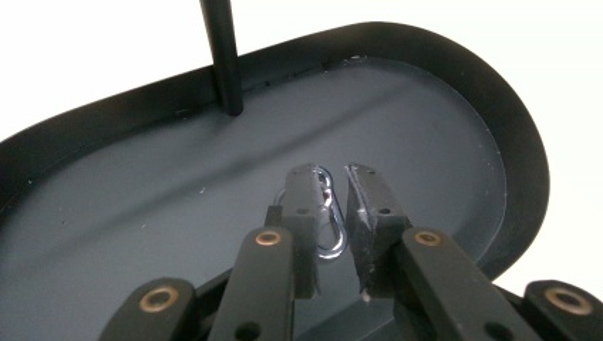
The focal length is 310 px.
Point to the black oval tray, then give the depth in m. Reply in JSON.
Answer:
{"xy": [512, 142], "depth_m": 0.187}

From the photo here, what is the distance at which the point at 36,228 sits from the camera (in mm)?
147

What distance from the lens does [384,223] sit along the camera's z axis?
0.253ft

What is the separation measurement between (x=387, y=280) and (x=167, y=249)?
0.371ft

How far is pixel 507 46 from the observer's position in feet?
0.782

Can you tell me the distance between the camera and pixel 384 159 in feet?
0.607

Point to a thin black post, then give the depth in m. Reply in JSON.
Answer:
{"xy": [222, 57], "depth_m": 0.145}

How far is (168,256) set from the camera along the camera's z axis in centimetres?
15.0

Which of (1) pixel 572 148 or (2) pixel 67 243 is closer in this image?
(2) pixel 67 243

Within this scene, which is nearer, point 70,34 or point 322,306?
point 322,306

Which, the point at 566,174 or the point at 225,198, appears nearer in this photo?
the point at 225,198

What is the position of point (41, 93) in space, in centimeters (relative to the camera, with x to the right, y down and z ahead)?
(-14.8, -4.4, 17.5)

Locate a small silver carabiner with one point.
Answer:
(332, 213)

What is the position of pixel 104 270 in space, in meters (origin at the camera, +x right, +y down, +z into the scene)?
(-0.093, 0.047, 0.144)

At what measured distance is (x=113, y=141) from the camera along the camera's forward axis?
0.167 m

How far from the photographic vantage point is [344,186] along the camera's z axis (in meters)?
0.175

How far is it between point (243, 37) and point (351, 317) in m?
0.182

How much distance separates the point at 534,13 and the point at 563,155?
133mm

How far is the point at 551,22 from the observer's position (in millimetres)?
256

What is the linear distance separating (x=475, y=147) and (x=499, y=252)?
68 millimetres
